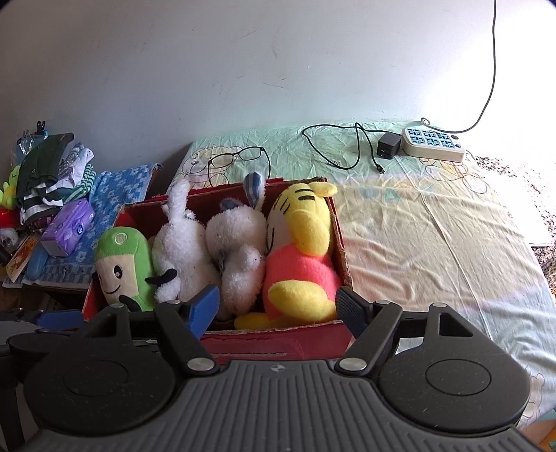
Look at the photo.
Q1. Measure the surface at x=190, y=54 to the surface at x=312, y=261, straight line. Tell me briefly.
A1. ~608 millimeters

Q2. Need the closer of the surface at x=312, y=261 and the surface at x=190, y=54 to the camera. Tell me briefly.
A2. the surface at x=312, y=261

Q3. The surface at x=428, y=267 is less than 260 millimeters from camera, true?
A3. no

